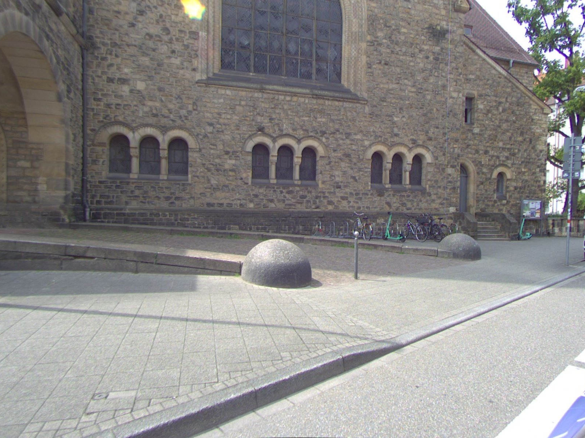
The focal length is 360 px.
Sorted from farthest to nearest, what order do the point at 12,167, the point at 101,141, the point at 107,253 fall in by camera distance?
the point at 101,141, the point at 12,167, the point at 107,253

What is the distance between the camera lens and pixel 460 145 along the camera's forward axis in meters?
17.0

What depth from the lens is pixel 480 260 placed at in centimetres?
1035

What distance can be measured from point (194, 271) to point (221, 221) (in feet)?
25.0

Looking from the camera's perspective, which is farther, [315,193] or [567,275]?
[315,193]

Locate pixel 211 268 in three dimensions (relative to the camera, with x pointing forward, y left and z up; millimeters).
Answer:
(6776, 1493, -885)

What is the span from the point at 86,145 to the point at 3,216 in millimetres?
3437

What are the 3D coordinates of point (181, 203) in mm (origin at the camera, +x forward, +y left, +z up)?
(14010, 4252, 578)

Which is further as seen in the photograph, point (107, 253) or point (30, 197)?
point (30, 197)

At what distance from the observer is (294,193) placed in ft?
49.5

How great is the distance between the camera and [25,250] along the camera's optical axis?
21.7 feet

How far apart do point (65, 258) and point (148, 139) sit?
831cm

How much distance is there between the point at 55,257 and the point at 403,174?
1405 cm

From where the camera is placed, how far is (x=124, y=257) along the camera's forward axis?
6.80 metres

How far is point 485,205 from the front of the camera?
1870 cm

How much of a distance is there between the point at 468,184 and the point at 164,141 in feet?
48.9

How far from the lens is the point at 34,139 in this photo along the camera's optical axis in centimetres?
1126

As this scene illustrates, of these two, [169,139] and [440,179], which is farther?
[440,179]

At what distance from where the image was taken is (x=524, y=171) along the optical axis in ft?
63.0

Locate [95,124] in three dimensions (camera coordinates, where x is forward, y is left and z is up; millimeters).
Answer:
(13208, 7060, 3275)

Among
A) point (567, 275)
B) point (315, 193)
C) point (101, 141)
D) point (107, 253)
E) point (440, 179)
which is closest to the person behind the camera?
point (107, 253)

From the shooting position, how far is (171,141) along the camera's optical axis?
46.7ft

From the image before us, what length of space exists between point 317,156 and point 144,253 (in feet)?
33.0
